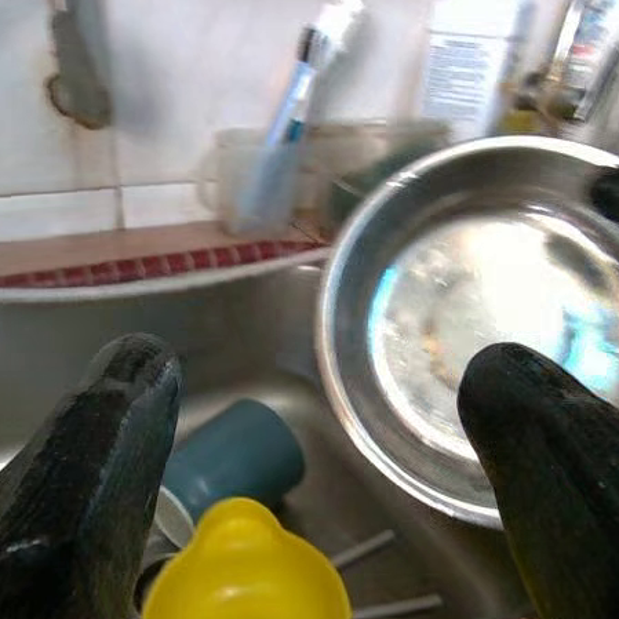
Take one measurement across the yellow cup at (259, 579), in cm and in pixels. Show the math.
True size ~ 9.9 cm
Edges: (157, 579), (341, 579)
Size in the image = 341 - 157 = 184 px
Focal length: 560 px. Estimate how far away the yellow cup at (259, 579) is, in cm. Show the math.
Distance = focal length * true size / size in the image = 560 * 9.9 / 184 = 30.1 cm
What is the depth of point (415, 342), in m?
0.228
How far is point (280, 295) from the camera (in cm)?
44.7
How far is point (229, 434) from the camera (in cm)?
37.9
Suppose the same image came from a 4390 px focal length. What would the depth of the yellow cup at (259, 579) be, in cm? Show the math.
Distance = focal length * true size / size in the image = 4390 * 9.9 / 184 = 236.2 cm
